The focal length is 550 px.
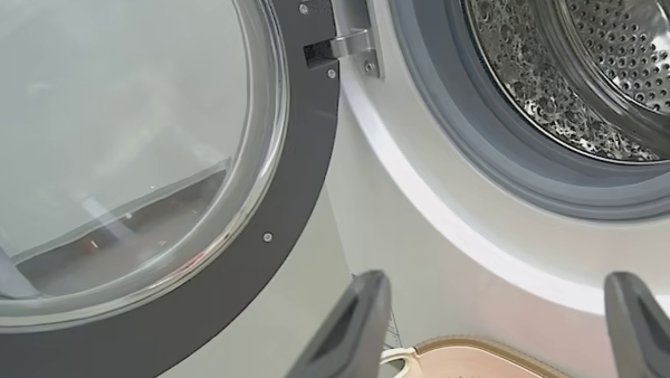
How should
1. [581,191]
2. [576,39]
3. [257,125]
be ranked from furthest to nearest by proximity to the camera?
[576,39], [257,125], [581,191]

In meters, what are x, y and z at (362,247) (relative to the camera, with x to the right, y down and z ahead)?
(0.030, 0.066, 0.630)

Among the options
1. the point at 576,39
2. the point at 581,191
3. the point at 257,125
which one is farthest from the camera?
the point at 576,39

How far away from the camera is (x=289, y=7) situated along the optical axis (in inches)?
18.50

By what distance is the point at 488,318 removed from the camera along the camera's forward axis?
0.511 m

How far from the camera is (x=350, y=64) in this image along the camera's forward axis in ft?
1.745

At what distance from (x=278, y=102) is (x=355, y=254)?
0.755 ft

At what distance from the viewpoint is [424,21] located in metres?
0.471

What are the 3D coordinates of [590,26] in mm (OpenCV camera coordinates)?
(352, -232, 744)

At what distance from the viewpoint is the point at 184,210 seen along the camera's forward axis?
444 mm

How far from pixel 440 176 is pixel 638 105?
0.392 metres

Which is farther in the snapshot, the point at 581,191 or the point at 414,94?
the point at 414,94

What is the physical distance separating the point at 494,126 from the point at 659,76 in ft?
1.204

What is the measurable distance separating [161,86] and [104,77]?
35 mm

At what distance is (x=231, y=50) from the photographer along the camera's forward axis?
457 mm

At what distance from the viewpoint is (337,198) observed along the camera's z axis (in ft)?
2.044

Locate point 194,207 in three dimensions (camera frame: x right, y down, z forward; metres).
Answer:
(-0.101, 0.016, 0.447)

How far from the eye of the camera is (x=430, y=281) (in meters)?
0.559

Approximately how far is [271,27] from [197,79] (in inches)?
2.77

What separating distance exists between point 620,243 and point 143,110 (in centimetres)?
36.0

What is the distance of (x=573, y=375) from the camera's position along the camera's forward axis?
0.453 meters

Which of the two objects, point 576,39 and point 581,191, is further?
point 576,39
